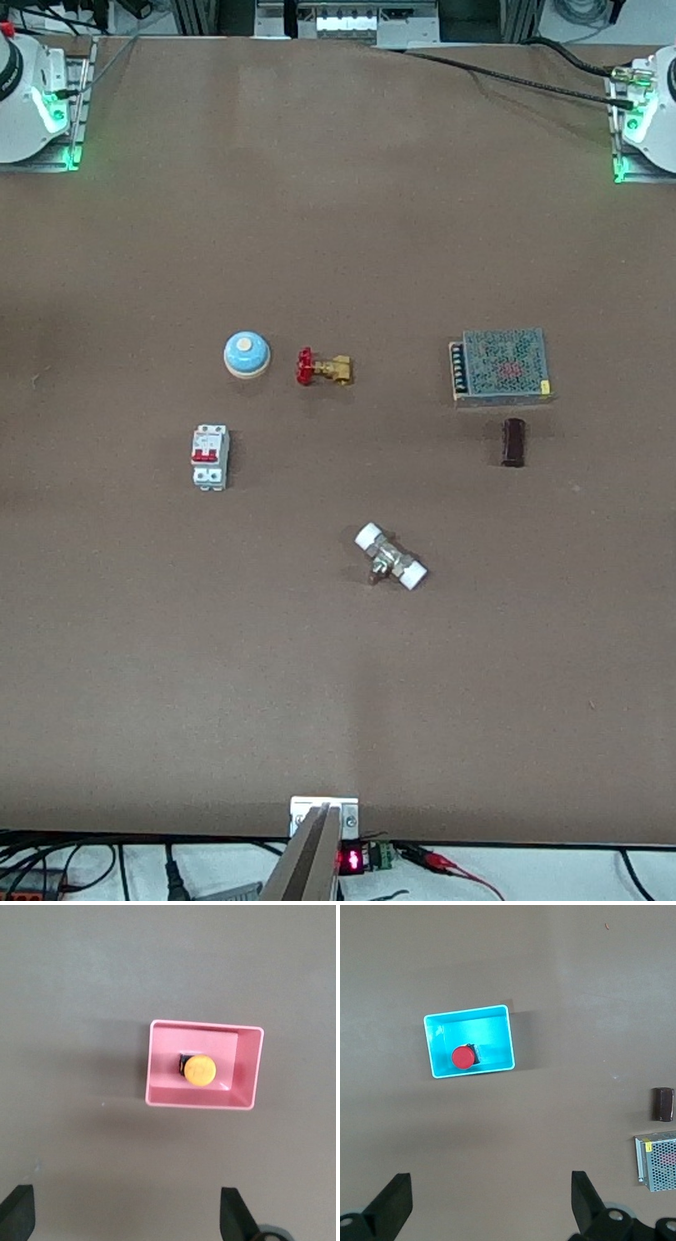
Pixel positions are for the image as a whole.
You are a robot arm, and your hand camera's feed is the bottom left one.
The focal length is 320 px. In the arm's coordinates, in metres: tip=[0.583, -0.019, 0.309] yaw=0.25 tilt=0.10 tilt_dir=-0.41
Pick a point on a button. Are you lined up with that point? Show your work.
Button: at (199, 1071)
Spot straight below the gripper: (125, 1084)
Gap right in the image ≈ 0.090 m
Gap up in the image ≈ 0.030 m
Image right, in the arm's axes = (cos(yaw), sin(yaw)) = (cos(0.25), sin(0.25)) = (0.969, 0.247)
Image up, in the arm's axes = (-sin(yaw), cos(yaw)) = (-0.247, 0.969)
Move = gap right × image right + gap up × image up = 0.090 × (0.969, 0.247) + 0.030 × (-0.247, 0.969) = (0.080, 0.051) m
Target = tip + move = (0.583, -0.019) + (0.080, 0.051) = (0.663, 0.032) m
Distance to move = √(0.080² + 0.051²) = 0.095 m
Lined up (within 0.02 m)? 0.095 ≥ 0.02, so no
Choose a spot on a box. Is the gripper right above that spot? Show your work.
Box: at (202, 1102)
Spot straight below the gripper: (125, 1084)
Gap right in the image ≈ 0.103 m
Gap up in the image ≈ -0.019 m
Image right, in the arm's axes = (cos(yaw), sin(yaw)) = (cos(0.25), sin(0.25)) = (0.969, 0.247)
Image up, in the arm's axes = (-sin(yaw), cos(yaw)) = (-0.247, 0.969)
Move = gap right × image right + gap up × image up = 0.103 × (0.969, 0.247) + (-0.019) × (-0.247, 0.969) = (0.104, 0.007) m
Target = tip + move = (0.583, -0.019) + (0.104, 0.007) = (0.687, -0.012) m
Distance to move = √(0.104² + 0.007²) = 0.104 m
Lined up (within 0.02 m)? 0.104 ≥ 0.02, so no
